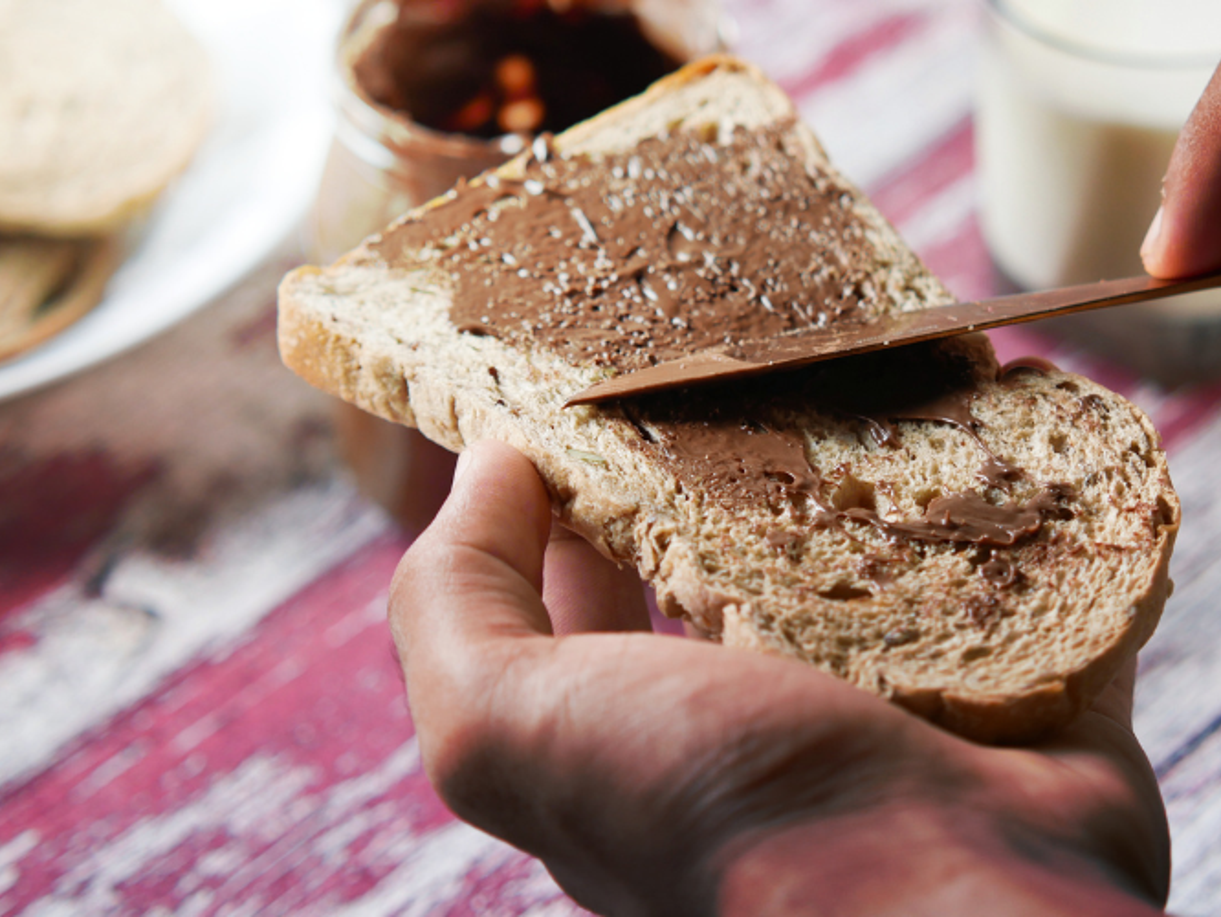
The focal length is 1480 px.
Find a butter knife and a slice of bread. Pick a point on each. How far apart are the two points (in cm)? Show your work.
Butter knife: pixel (912, 331), depth ~ 21.2 cm
Slice of bread: pixel (800, 455), depth ~ 21.3 cm
Offset across the image ~ 2.4 cm
Depth offset = 21.3 - 21.2 = 0.1 cm
Straight-line distance = sqrt(offset across the image**2 + depth offset**2) = sqrt(2.4**2 + 0.1**2) = 2.4 cm
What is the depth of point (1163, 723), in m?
0.281
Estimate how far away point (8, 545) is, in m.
0.301
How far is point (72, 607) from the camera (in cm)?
29.3
